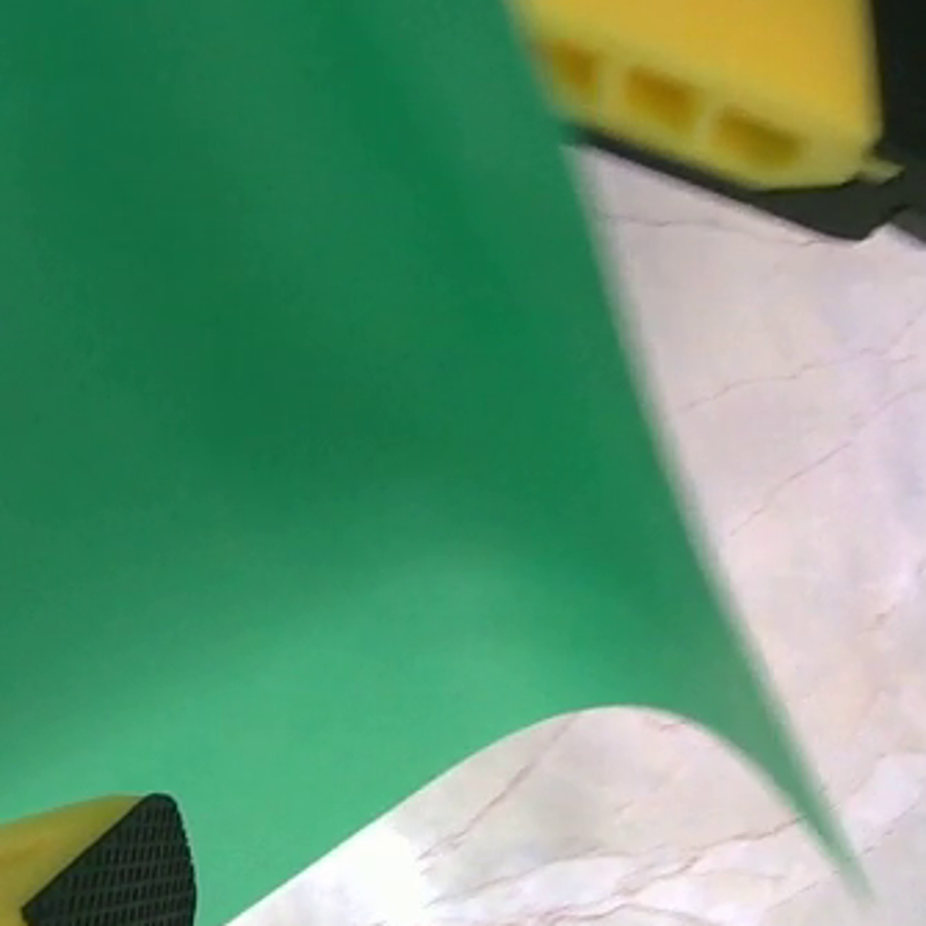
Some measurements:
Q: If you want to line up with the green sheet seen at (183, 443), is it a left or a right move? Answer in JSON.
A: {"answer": "left"}
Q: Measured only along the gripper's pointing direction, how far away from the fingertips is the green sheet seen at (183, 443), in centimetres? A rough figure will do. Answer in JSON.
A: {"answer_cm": 6}
